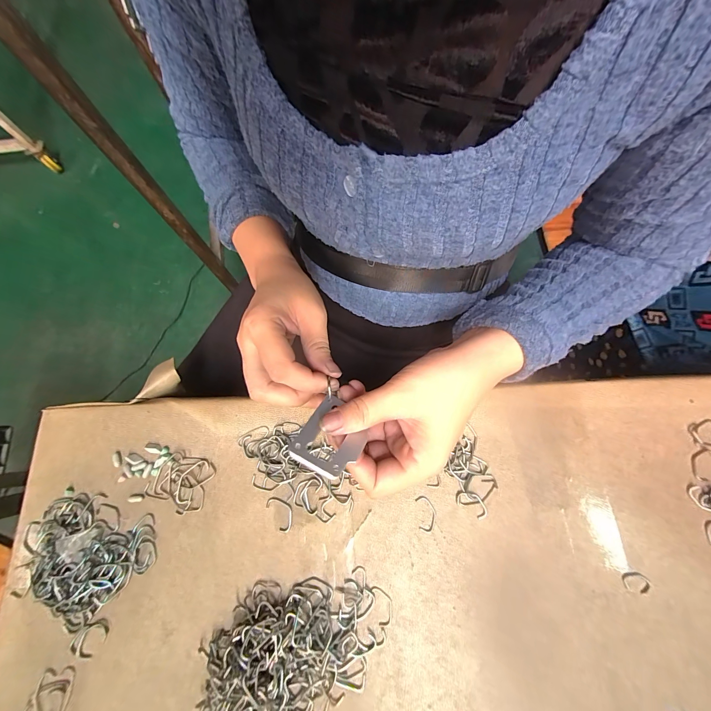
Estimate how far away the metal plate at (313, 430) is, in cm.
18.4
